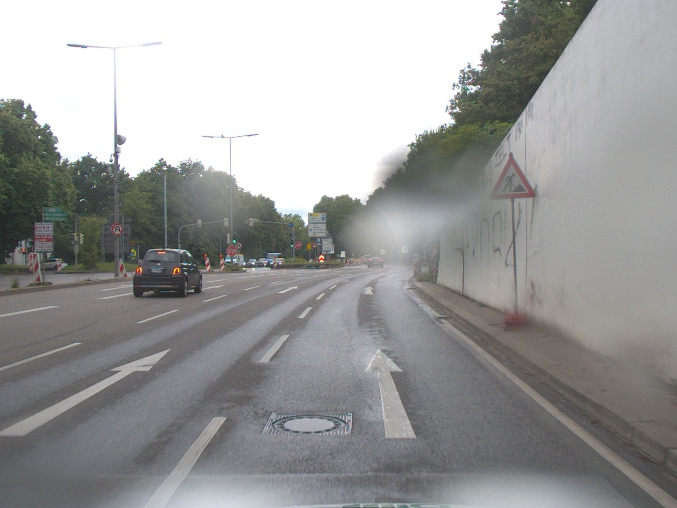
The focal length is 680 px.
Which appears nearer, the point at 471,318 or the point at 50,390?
the point at 50,390

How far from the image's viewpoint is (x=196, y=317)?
15299 mm

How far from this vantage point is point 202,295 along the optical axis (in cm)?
2275

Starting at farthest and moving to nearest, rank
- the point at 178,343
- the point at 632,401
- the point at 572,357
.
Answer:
1. the point at 178,343
2. the point at 572,357
3. the point at 632,401

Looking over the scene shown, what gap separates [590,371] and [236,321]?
851 cm

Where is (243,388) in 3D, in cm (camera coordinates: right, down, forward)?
(-106, 142, 763)

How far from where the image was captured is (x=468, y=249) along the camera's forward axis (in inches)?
789

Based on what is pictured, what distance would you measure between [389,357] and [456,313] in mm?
6394

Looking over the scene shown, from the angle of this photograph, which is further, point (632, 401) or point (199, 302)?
point (199, 302)

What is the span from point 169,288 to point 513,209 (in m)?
11.1

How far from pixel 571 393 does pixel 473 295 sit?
39.8 ft

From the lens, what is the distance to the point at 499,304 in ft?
51.2

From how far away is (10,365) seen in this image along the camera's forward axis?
9.13 meters

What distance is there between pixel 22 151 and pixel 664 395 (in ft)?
245

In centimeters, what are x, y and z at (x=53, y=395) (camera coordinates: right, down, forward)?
(-299, 142, 730)

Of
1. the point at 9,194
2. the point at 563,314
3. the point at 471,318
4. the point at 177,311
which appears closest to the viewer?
the point at 563,314

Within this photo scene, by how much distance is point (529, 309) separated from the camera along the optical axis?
1268 cm

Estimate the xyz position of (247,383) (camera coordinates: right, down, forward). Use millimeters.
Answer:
(-1049, 1423, 7914)

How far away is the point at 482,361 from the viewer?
9.39 m

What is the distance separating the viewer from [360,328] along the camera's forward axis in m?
13.3

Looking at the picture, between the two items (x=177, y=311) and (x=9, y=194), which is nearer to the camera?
(x=177, y=311)

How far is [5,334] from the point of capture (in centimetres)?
1215

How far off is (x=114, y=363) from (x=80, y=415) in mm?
2827
